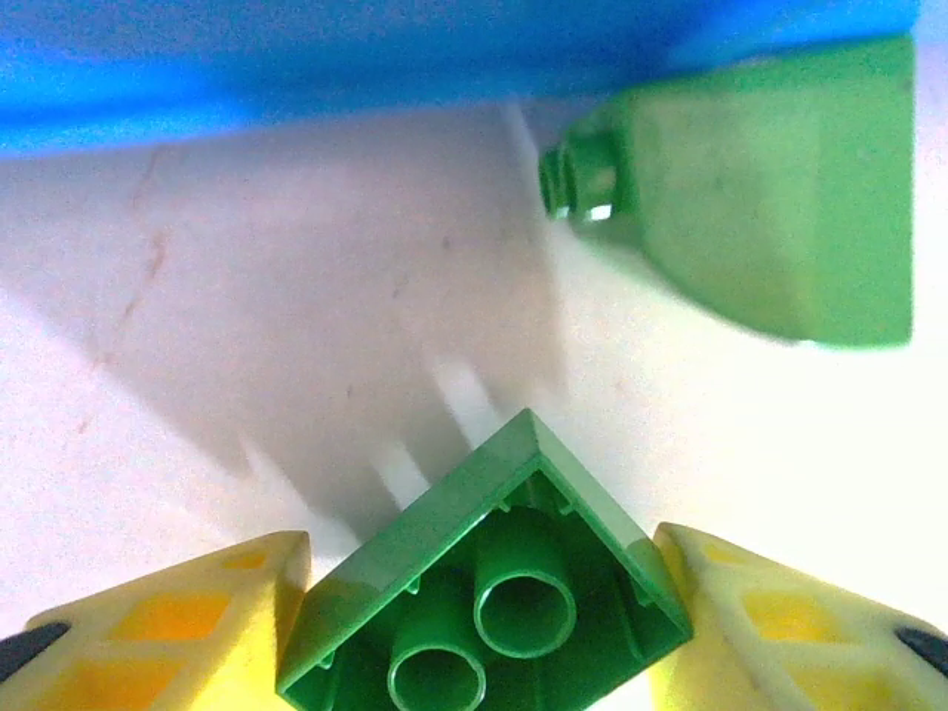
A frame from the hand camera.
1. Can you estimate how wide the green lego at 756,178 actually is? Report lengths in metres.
About 0.024 m
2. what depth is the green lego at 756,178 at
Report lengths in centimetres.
About 5.7 cm
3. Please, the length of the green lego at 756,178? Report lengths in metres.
About 0.041 m
